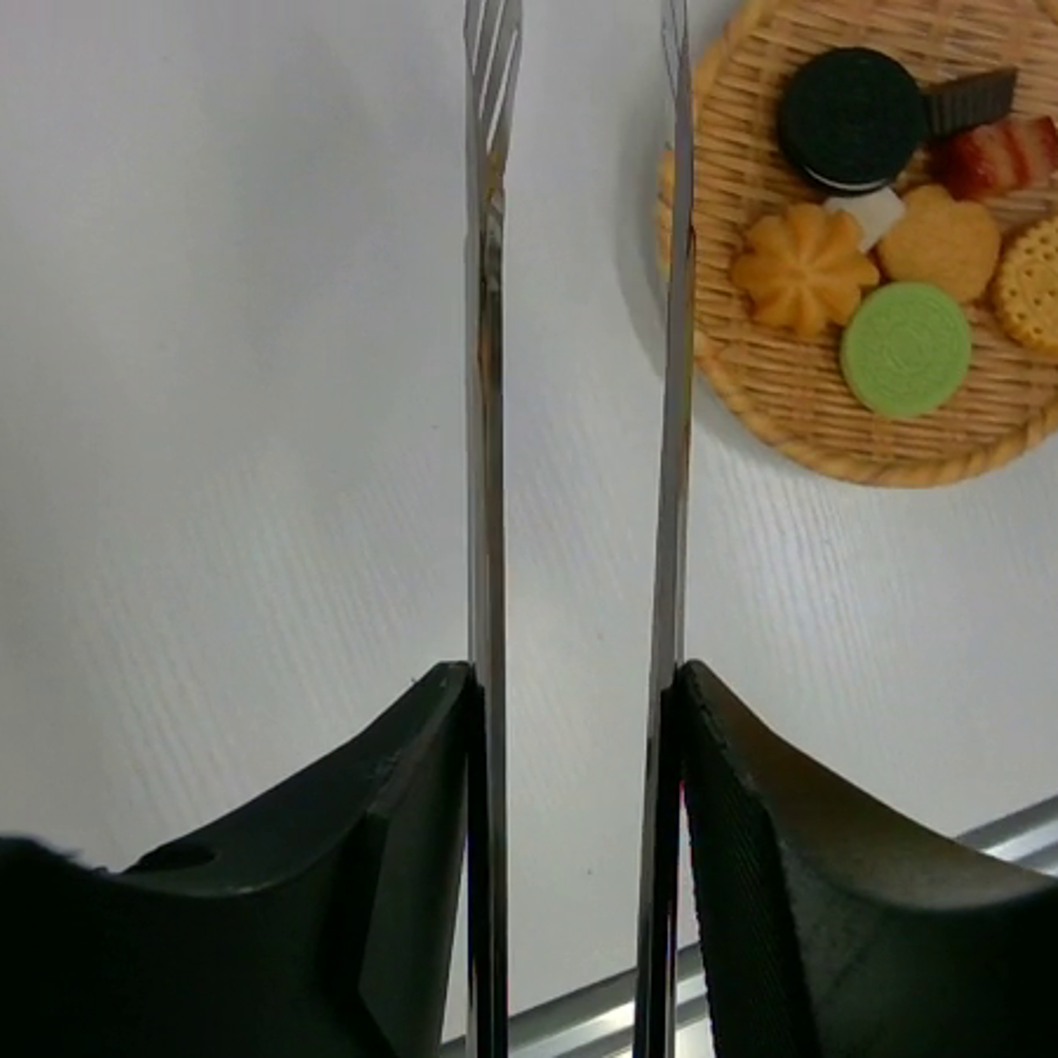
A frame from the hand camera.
Edge to edge, the green disc spans 0.044 m.
The physical width of the orange cookie at (941,245) comes out to 0.039 m.
The black cookie at (852,128) has a width of 0.044 m.
Measured from the camera, the green disc is 0.308 m away.
The food at (805,271) is approximately 0.037 m in width.
The food at (805,271) sits 0.289 m from the camera.
